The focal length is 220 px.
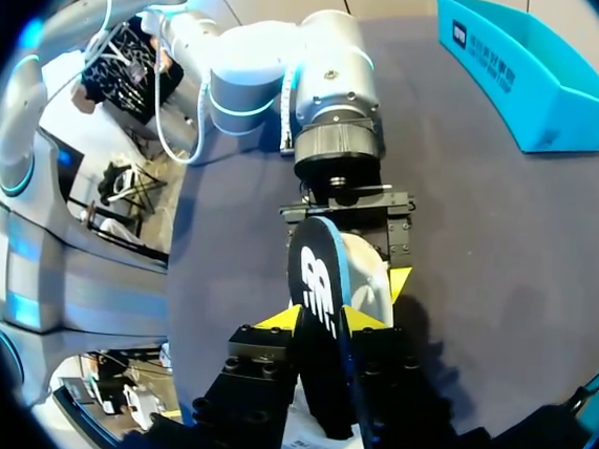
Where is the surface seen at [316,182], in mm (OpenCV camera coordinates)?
(14, -35, 179)

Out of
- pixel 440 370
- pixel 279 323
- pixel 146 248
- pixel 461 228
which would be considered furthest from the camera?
pixel 146 248

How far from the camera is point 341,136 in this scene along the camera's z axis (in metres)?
0.140

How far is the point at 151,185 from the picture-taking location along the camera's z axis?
6.554 feet

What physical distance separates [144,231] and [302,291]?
240.4cm

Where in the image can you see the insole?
[315,282]

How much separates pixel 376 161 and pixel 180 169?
2.193 m

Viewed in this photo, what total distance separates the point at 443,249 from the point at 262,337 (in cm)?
21.8

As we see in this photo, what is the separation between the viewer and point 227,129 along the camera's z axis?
12.34 inches

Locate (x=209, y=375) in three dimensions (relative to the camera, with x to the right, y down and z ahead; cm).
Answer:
(-15.3, 24.0, 27.5)

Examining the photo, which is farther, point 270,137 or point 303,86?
point 270,137

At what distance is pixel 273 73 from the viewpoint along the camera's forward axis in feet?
0.689

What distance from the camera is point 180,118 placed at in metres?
1.090

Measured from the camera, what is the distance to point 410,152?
26.1cm

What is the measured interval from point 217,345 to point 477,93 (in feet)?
1.974

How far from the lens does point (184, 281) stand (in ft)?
1.152

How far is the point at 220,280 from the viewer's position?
0.317 metres

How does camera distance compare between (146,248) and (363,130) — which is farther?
(146,248)
